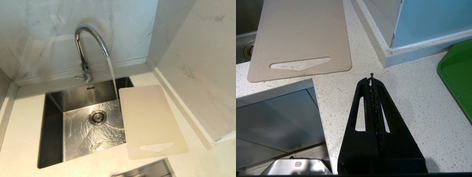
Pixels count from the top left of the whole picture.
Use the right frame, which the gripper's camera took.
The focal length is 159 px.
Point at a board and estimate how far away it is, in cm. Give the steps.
Location: (300, 36)
Endpoints: (255, 41), (346, 30)
Span in pixels = √((346 - 255)² + (41 - 30)²) = 92 px
Physical span ≈ 23.7 cm
Depth = focal length · physical span / span in pixels = 159 · 23.7 / 92 = 41.0 cm
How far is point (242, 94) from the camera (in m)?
0.344
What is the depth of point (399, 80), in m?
0.339
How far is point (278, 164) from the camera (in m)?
0.838
